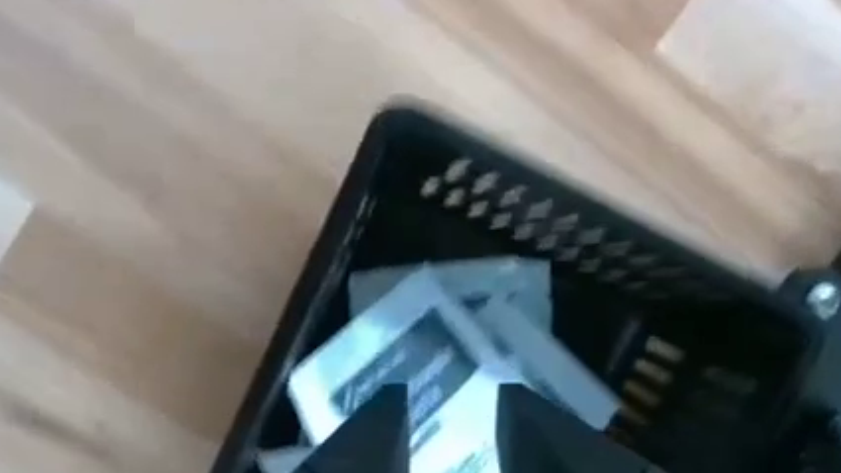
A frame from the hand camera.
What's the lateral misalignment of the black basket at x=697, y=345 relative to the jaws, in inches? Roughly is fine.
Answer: 3 in right
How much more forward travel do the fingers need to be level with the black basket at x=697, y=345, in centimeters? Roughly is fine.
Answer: 6 cm
